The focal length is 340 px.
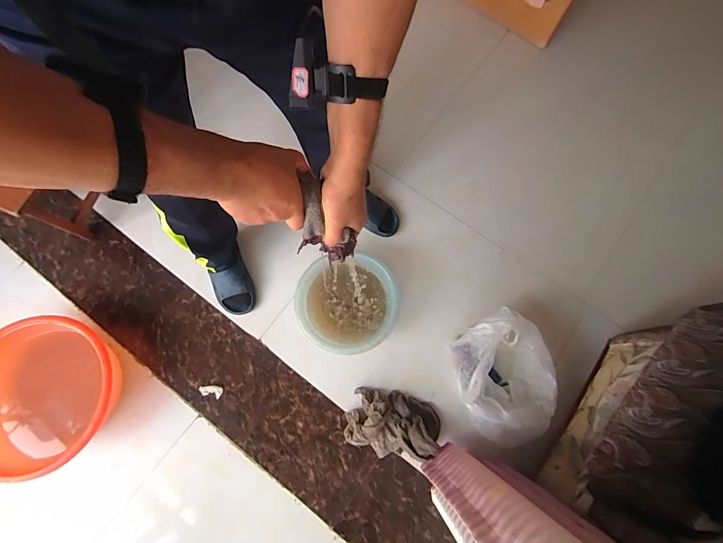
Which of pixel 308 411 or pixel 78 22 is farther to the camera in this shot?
pixel 308 411

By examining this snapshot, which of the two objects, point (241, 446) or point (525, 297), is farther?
point (525, 297)

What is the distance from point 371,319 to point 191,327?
57.8 cm

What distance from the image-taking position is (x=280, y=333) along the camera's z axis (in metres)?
1.09

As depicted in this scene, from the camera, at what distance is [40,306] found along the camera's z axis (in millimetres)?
1114

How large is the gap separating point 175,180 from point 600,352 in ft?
3.96

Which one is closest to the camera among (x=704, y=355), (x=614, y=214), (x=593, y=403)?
(x=704, y=355)

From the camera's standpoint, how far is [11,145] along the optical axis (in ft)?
0.69

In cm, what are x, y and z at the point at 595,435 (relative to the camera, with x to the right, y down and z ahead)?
(57.9, 40.4, 84.1)

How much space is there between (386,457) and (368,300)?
1.522ft

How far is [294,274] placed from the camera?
114.7 cm

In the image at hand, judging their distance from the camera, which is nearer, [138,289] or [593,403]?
[593,403]

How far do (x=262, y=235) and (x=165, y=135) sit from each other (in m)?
0.90

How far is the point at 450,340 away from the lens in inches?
41.91

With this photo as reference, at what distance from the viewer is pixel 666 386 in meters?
0.70

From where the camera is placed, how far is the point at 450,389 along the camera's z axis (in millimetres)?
1051

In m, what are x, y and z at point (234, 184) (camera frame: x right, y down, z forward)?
(-0.134, -0.092, 0.359)

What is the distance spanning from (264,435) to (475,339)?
2.261 feet

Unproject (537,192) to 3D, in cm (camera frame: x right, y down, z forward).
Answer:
(79.6, -35.7, 154.1)

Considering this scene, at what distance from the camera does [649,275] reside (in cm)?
118.5

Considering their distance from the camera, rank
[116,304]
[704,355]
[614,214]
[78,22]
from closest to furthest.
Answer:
[78,22] → [704,355] → [116,304] → [614,214]

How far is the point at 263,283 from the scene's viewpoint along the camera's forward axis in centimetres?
113.7

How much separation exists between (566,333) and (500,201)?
716 mm
